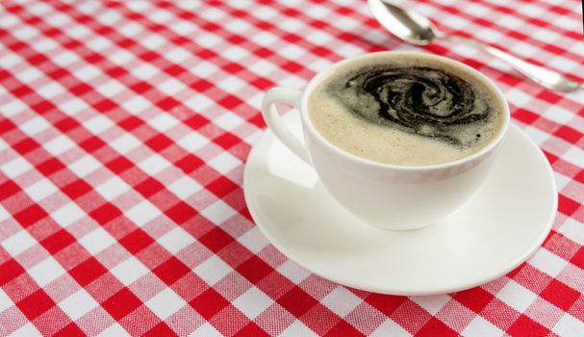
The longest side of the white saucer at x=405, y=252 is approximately 14.2 centimeters.
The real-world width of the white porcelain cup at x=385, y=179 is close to 10.2 centimeters.
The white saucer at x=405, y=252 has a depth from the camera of 44.3 centimeters.
